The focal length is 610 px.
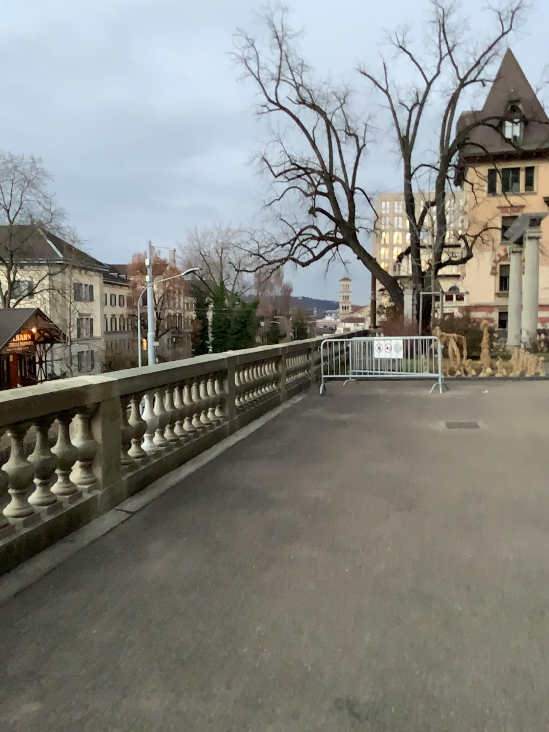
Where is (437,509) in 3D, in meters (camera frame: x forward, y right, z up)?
(4.62, 1.25, -1.15)

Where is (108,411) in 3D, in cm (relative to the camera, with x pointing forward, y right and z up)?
(486, -132, -43)

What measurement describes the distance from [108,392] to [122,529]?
1.08 metres

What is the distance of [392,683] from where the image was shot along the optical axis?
8.16 ft

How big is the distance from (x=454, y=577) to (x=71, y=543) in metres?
2.50

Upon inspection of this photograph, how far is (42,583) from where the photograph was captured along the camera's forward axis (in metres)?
3.53

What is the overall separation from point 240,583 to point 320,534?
89 cm

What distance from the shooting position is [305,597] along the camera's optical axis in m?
3.28

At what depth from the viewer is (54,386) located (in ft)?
13.3

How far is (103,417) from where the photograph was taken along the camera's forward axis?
483cm

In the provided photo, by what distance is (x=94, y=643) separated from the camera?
2.88 m

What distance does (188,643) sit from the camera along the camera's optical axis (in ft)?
9.38

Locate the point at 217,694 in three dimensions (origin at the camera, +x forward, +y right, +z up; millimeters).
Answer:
(2465, -228, -1372)

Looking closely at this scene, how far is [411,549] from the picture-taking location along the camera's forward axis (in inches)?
153

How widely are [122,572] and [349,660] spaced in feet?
5.29

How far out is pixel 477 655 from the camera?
266 cm
